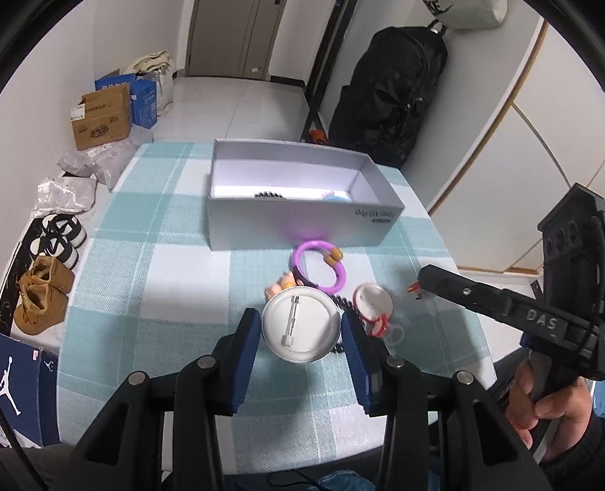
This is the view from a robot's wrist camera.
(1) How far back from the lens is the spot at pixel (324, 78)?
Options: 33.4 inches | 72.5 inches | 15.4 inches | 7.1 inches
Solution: 33.4 inches
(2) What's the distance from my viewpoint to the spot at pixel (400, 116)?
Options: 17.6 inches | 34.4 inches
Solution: 17.6 inches
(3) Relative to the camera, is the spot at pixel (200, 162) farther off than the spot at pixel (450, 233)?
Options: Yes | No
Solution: No
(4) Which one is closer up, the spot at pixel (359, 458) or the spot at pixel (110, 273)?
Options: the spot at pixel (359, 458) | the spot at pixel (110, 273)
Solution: the spot at pixel (359, 458)
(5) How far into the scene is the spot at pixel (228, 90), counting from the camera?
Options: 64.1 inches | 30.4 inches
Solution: 64.1 inches
